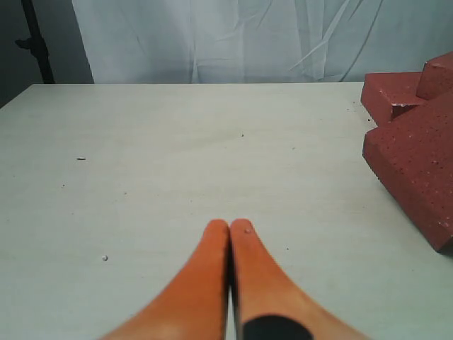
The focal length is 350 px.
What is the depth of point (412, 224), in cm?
35.3
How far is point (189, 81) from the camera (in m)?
0.738
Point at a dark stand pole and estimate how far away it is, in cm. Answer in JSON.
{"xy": [35, 42], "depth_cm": 70.8}
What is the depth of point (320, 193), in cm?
39.6
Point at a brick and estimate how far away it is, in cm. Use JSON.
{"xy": [436, 81], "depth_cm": 46.1}
